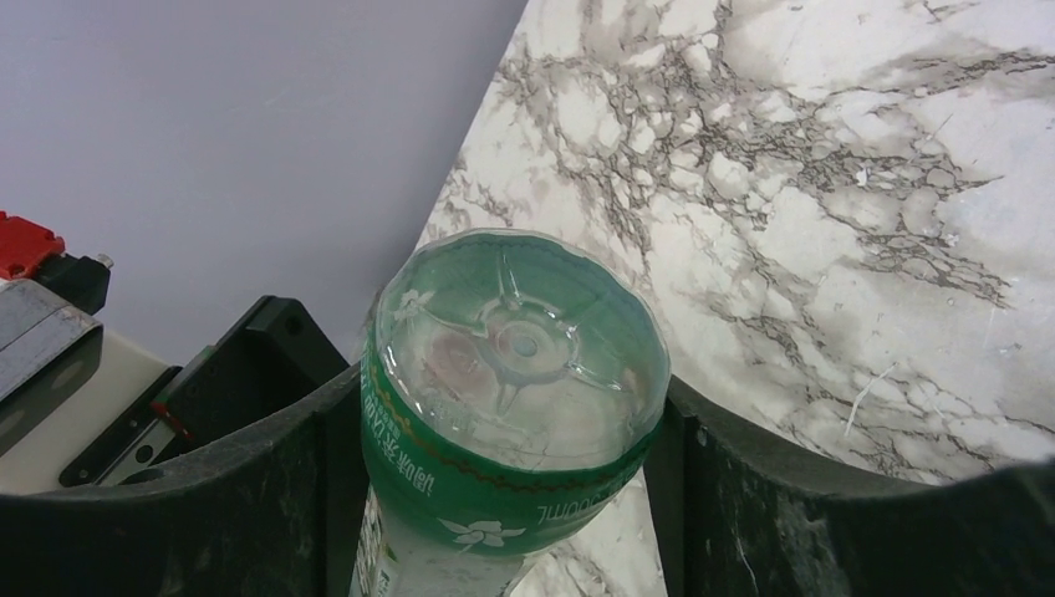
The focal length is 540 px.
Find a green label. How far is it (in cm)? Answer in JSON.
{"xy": [478, 504], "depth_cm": 9.2}
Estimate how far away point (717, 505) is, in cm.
8.0
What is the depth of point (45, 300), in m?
0.143
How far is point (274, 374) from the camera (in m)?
0.219
